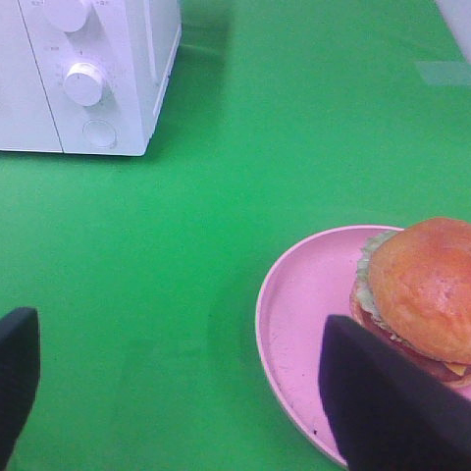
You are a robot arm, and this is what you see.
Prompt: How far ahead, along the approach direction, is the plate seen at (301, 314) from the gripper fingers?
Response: 23.3 cm

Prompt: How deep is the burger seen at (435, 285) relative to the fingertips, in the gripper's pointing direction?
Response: 14.5 cm

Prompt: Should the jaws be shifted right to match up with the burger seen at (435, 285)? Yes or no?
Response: yes

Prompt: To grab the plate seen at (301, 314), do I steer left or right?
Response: right

